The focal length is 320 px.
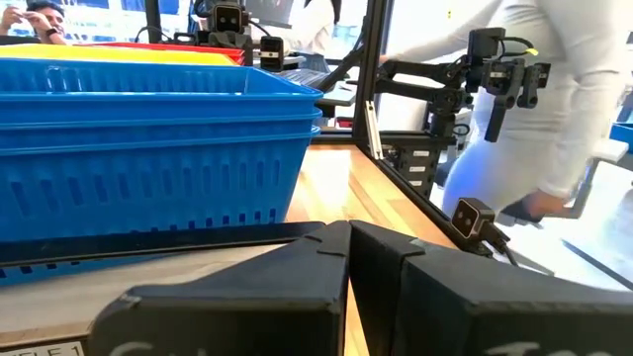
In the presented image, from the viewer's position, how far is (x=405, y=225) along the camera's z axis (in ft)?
1.542

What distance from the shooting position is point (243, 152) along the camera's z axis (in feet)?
0.853

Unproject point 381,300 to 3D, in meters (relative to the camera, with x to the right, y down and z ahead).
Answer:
(0.014, 0.027, 0.071)

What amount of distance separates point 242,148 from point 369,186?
14.80 inches

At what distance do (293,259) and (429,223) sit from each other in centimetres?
45.7

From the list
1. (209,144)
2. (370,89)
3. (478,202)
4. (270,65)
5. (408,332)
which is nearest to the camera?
(408,332)

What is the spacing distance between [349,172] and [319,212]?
188mm

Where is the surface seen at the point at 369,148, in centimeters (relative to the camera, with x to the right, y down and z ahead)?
(12.1, -7.8, 77.1)

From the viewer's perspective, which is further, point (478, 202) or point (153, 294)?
point (478, 202)

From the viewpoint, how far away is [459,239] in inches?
17.60

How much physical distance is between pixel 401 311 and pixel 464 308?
0.022m

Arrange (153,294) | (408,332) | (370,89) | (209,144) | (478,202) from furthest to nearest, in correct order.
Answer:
(370,89) > (478,202) > (209,144) > (408,332) > (153,294)

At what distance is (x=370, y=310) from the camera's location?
7.8 cm

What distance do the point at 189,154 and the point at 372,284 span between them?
0.208m

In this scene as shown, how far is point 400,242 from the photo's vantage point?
0.232 ft

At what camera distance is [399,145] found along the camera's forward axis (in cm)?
76.1

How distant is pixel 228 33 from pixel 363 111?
1.123 feet

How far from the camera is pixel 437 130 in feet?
2.503

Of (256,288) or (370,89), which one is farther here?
(370,89)

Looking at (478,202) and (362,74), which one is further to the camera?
(362,74)

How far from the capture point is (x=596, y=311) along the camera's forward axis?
3.9 centimetres

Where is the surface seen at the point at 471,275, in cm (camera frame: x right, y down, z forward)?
(2.5, 1.5, 5.2)

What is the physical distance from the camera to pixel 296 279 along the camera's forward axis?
0.050 m
